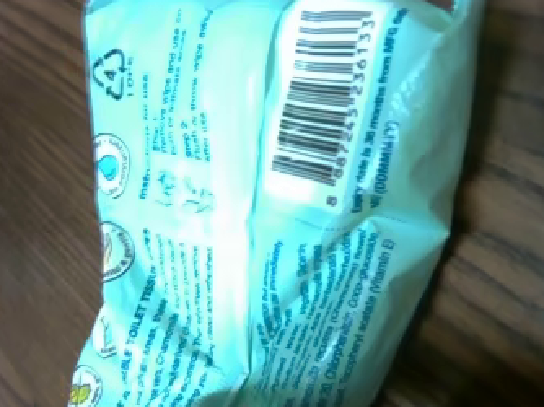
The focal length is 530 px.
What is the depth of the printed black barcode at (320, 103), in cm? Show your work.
Actual size ≈ 2.3 cm
Edges: (306, 178), (338, 12)
Size in the image = √((338 − 306)² + (178 − 12)²) = 169 px
Depth = focal length × actual size ÷ size in the image = 530 × 2.3 ÷ 169 = 7.2 cm
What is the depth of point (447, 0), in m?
0.09
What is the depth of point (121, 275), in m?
0.10
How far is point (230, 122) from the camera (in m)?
0.08
